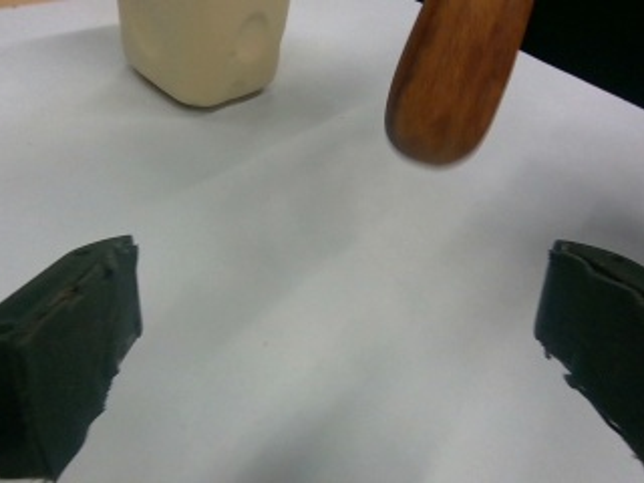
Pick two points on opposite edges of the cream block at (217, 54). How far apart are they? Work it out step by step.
Real span: about 9.8 cm
Endpoints: (125, 54), (278, 54)
Span in the image = 278 - 125 = 153 px
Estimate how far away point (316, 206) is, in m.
0.24
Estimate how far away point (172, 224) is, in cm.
21.3
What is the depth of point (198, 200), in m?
0.23
